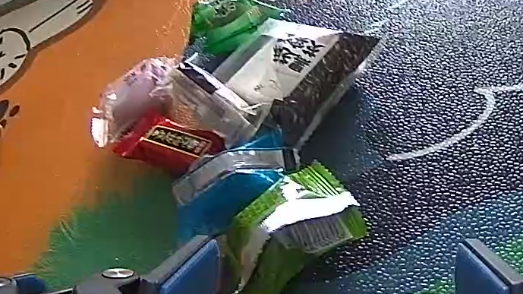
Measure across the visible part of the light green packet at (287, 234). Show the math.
Real size ≈ 5.3 cm
Endpoints: (239, 273), (345, 189)
Apparent size = sqrt((345 - 239)^2 + (273 - 189)^2) = 135 px
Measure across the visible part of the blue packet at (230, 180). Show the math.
Real size ≈ 5.9 cm
Endpoints: (178, 223), (281, 139)
Apparent size = sqrt((281 - 178)^2 + (223 - 139)^2) = 133 px
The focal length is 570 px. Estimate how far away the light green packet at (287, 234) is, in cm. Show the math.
Depth = focal length * real size / apparent size = 570 * 5.3 / 135 = 22.4 cm
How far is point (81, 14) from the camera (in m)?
0.451
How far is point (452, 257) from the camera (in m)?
0.204
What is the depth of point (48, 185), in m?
0.309
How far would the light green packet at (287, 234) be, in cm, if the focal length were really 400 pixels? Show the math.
Depth = focal length * real size / apparent size = 400 * 5.3 / 135 = 15.7 cm
